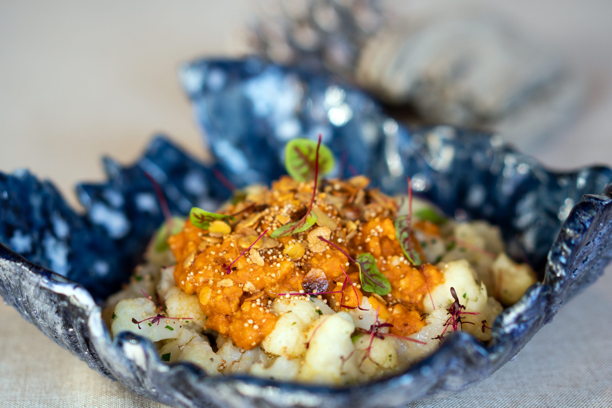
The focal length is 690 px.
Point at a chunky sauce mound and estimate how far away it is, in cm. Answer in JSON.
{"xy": [298, 257], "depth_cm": 18.9}
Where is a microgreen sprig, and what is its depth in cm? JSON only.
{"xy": [309, 213], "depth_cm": 19.3}
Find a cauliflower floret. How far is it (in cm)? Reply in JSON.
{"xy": [466, 298], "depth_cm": 19.2}
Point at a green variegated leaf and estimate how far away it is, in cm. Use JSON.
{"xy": [406, 239], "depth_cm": 19.8}
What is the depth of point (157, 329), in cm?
18.3
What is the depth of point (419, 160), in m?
0.27
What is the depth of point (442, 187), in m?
0.26
